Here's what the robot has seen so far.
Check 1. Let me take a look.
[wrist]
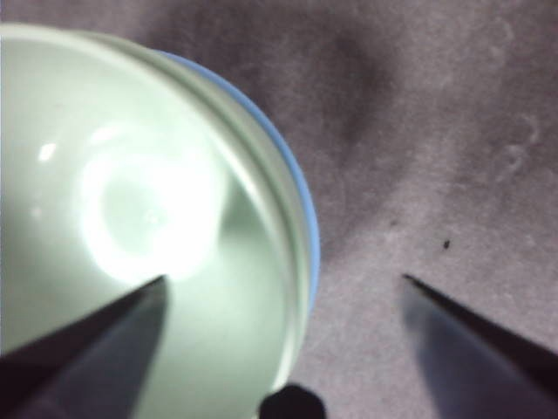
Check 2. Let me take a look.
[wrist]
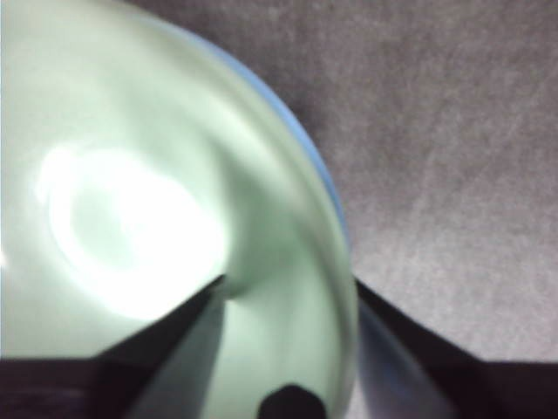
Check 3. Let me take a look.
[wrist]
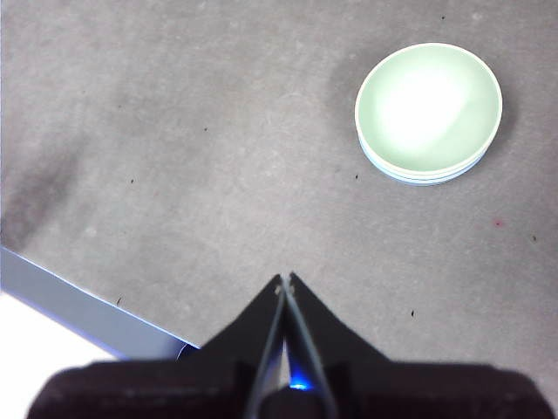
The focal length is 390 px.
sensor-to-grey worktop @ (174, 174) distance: 523mm
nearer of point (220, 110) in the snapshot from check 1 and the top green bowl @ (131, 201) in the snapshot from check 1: point (220, 110) in the snapshot from check 1
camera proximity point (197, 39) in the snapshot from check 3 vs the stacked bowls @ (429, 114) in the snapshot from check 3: the stacked bowls @ (429, 114) in the snapshot from check 3
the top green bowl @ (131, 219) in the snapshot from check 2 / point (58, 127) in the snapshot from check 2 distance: 41mm
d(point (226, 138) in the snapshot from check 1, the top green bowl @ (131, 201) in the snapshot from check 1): 97mm
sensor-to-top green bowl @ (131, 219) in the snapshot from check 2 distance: 153mm
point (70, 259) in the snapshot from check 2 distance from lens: 161mm
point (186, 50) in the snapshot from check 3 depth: 574mm
